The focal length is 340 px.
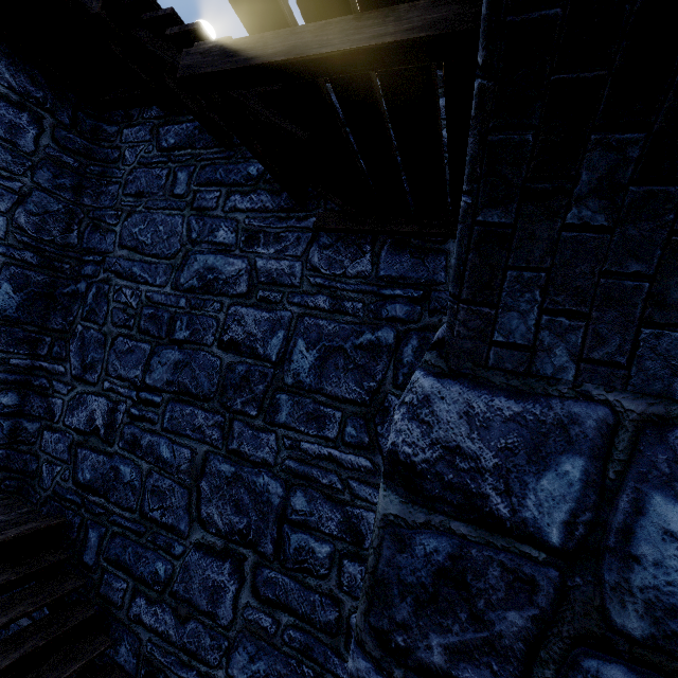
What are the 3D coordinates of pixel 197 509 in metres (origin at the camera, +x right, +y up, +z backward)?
(-1.60, -1.92, -3.83)

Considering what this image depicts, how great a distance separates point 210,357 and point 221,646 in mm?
3023

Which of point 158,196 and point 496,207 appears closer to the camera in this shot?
point 496,207

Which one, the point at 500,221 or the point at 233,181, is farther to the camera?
the point at 233,181

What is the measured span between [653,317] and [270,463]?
331cm

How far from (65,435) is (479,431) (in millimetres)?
5586

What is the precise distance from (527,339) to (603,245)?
0.45 metres

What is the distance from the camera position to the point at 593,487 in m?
1.32

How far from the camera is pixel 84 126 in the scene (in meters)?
5.20

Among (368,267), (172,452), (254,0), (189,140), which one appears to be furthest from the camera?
(189,140)

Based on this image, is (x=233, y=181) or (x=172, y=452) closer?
(x=172, y=452)

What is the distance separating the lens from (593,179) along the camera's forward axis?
4.12ft

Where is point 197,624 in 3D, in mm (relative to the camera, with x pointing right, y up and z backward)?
(-1512, -3053, -3625)

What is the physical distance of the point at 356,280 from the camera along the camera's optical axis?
3549mm

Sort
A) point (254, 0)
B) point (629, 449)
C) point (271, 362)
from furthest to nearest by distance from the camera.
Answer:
point (271, 362)
point (254, 0)
point (629, 449)

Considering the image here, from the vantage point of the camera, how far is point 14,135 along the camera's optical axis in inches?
178

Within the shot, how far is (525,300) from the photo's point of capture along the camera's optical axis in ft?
4.80

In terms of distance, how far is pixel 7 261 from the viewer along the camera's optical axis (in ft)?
15.3

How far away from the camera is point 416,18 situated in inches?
50.7

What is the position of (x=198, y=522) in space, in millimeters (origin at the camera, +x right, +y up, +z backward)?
(-1572, -2059, -3797)

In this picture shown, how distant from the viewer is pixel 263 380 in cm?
377

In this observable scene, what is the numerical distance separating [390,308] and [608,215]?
2.17 m

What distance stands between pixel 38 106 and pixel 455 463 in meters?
6.82
